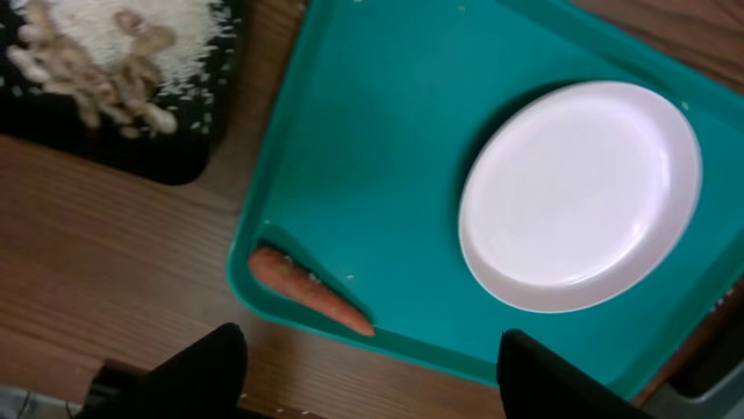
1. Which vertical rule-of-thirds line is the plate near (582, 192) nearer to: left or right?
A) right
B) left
A
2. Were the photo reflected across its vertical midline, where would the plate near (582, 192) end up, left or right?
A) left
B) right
A
